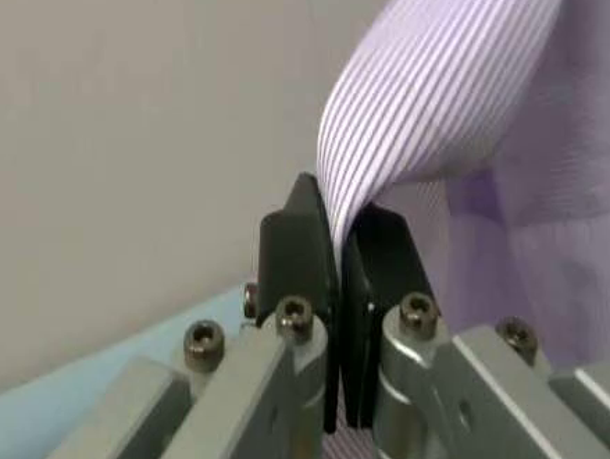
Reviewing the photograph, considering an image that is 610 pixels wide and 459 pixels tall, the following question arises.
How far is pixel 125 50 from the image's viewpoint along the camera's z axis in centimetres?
58.2

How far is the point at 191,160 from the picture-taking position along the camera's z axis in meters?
0.648

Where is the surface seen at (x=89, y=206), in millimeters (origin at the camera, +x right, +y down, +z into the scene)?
(-311, -25, 632)

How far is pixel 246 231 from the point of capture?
70.0cm

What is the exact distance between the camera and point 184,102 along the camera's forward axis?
0.620m

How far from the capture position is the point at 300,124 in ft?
2.200

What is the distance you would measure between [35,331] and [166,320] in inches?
7.68

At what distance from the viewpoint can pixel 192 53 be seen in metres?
0.604

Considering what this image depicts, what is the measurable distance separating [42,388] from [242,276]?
30.6 cm

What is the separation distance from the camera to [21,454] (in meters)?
0.575

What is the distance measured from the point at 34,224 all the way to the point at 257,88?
0.351 meters

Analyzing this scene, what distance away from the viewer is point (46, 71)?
56.6 centimetres

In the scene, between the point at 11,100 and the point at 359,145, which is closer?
the point at 359,145

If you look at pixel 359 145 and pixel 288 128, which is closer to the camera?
pixel 359 145

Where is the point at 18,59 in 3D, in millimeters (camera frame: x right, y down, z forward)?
(-370, -165, 553)

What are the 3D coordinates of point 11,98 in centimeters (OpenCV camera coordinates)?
(-38.6, -12.9, 56.5)

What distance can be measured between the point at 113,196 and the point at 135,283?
0.109 meters

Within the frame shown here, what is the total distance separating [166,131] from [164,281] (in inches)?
7.06

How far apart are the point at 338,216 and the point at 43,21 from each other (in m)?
0.581

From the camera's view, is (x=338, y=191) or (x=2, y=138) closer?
(x=338, y=191)

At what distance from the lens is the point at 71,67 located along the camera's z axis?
57.2 centimetres
